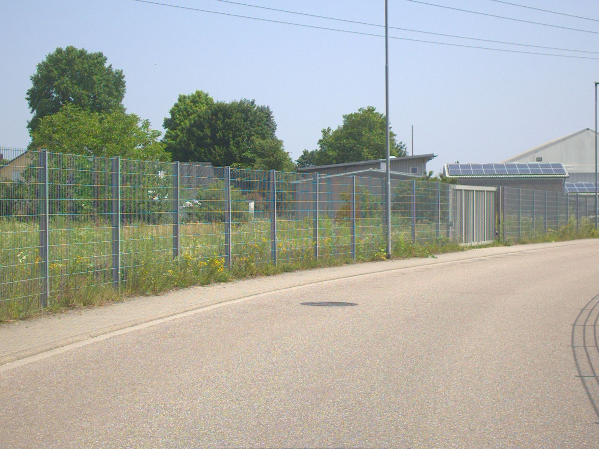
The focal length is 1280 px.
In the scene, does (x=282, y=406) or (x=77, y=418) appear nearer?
(x=77, y=418)

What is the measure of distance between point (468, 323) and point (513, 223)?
97.4 feet

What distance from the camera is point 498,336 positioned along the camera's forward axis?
48.1 ft

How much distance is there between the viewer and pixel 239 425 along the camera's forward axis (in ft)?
28.5

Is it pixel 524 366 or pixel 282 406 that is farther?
pixel 524 366

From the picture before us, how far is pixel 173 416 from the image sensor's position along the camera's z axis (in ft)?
29.7

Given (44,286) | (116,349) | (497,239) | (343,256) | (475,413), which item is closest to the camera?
(475,413)

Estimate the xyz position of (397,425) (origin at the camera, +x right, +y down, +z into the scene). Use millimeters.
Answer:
(681, 1386, 8911)

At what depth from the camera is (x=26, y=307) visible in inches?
608

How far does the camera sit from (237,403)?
31.3ft

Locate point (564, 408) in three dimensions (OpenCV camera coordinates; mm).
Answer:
(1987, 1373, 9647)

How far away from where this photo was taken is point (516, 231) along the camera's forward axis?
45.8 meters

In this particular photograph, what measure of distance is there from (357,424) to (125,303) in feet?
31.6

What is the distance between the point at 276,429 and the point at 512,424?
64.8 inches

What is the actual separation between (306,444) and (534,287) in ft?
51.4

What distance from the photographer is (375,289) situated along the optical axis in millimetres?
21862

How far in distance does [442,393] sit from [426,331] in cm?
486

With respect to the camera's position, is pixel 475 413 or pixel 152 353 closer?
pixel 475 413

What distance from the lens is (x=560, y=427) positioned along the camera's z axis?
889cm

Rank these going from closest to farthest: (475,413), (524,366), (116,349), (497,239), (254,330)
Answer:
(475,413) → (524,366) → (116,349) → (254,330) → (497,239)

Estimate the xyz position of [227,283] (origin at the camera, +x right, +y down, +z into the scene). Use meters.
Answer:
(-1.25, 1.02, 22.33)

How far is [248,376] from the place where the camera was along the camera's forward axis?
1108 centimetres

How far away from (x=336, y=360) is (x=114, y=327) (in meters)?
3.48
